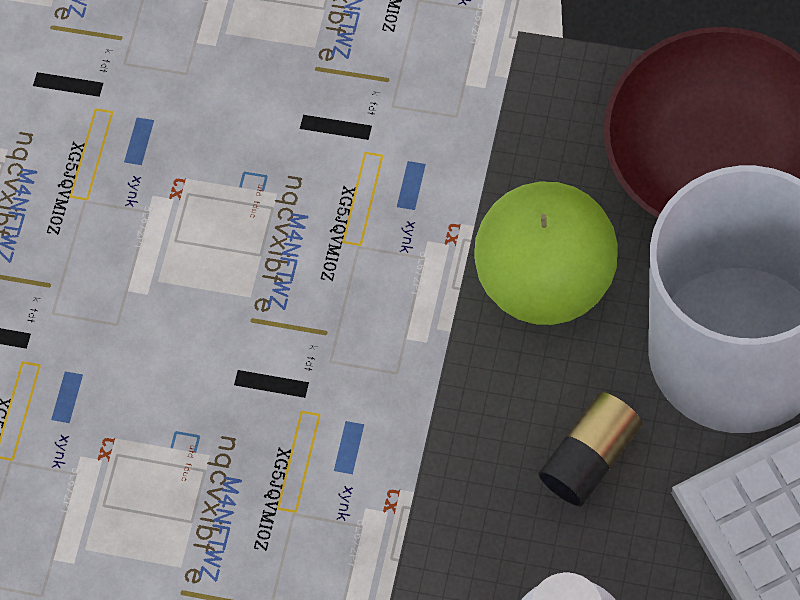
Operator: Quick one: the battery @ (590, 449) or the spot at (740, 16), which is farther out from the camera?
Robot: The spot at (740, 16)
Operator: i need the depth for the bowl @ (703, 111)
No need to be exact.
Robot: 1.4m
Operator: Between the bowl @ (703, 111) and the battery @ (590, 449), what's the distance? No need to be exact.
Robot: 0.2m
